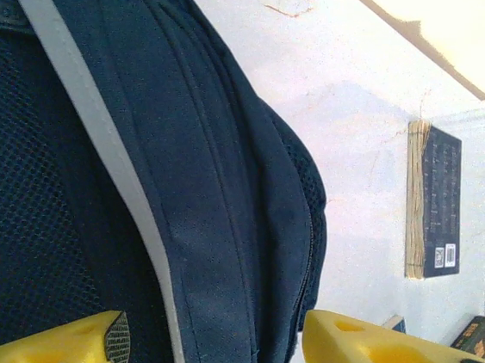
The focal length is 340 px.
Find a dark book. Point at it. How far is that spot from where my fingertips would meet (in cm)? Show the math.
Where the fingertips would meet: pixel (215, 327), depth ~ 9.4 cm
Dark book: pixel (434, 150), depth ~ 41.2 cm
Forward = object depth - fingertip depth = 41.2 - 9.4 = 31.8 cm
Right of the fingertips ~ 27.5 cm
Down from the fingertips ~ -9.7 cm
Total distance = sqrt(forward**2 + right**2 + down**2) = sqrt(31.8**2 + 27.5**2 + (-9.7)**2) = 43.1 cm
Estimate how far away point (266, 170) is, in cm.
16.7
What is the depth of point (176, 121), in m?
0.131
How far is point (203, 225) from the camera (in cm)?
13.7
